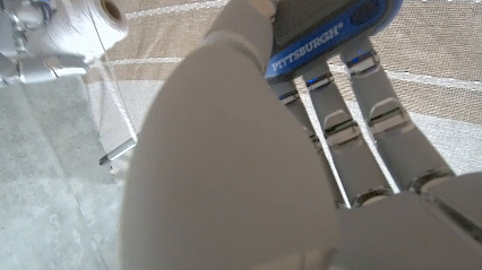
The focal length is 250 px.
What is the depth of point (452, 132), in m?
0.409
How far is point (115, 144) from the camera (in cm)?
93.8
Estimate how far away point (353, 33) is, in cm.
10.7
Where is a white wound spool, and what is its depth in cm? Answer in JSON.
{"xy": [86, 28], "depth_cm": 26.0}
